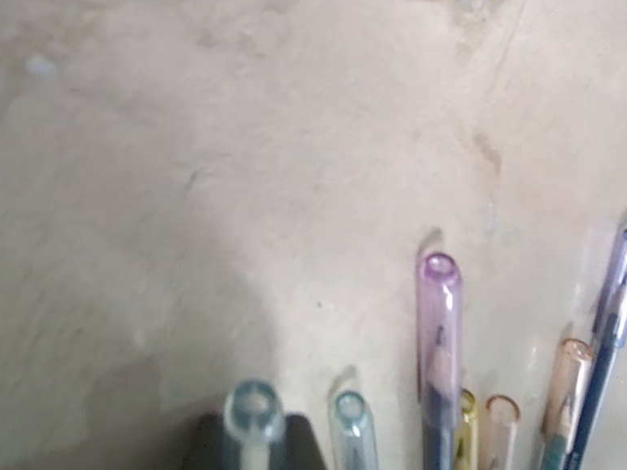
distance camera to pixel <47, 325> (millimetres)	69
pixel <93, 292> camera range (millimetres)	71
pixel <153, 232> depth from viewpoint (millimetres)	74
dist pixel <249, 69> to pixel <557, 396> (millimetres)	189
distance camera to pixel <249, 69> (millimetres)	74
